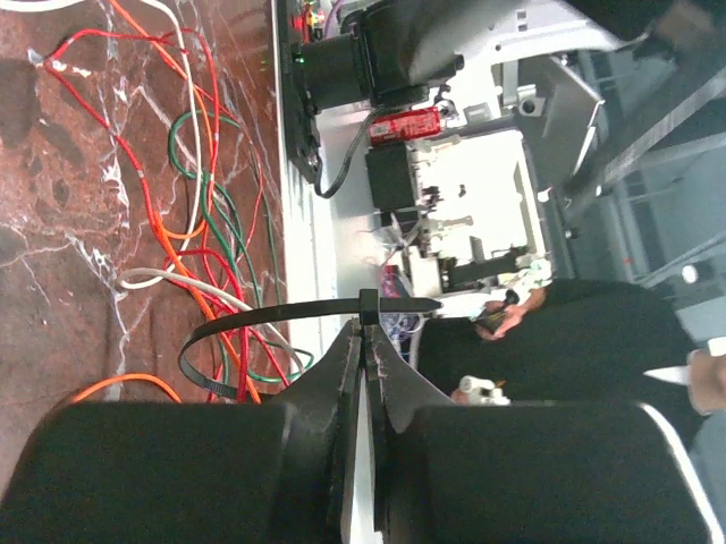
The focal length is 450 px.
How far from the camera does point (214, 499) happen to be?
3.0 cm

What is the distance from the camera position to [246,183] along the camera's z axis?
0.298 meters

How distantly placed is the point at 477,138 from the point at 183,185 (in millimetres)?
3459

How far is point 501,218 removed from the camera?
3.484 metres

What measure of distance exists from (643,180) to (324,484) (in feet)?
14.068

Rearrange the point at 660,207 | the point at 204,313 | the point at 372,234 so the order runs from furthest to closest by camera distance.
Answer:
the point at 660,207 > the point at 372,234 > the point at 204,313

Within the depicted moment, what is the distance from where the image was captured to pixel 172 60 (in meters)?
0.226

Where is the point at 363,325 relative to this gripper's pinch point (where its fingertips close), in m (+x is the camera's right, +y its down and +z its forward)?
(0.006, -0.003, -0.023)

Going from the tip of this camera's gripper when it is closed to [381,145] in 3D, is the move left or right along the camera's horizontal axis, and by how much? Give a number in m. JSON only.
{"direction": "right", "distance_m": 0.037}

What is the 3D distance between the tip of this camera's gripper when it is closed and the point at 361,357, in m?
0.039

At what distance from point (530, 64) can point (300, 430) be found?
96.3 centimetres

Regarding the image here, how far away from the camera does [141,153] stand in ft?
0.635

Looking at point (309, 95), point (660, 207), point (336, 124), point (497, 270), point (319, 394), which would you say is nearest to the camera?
point (319, 394)

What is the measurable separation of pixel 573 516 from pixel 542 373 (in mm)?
911

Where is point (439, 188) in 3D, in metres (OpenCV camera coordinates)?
(0.601, -0.679, 3.549)

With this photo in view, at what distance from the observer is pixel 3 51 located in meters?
0.136

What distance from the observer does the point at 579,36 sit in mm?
384

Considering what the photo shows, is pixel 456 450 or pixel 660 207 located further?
pixel 660 207

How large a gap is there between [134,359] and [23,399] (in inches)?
1.83

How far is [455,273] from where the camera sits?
1.113 meters

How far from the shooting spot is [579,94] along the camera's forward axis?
2.362 feet

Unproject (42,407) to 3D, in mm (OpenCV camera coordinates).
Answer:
(-96, 40, 131)

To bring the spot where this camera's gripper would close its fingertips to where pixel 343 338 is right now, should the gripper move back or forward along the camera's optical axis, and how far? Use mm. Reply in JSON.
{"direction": "back", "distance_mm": 25}

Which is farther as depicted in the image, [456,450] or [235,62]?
[235,62]

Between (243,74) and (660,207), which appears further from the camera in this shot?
(660,207)

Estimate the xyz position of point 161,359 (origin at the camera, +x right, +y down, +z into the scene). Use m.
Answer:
(-0.086, 0.036, 0.186)

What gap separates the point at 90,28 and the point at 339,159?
0.421m
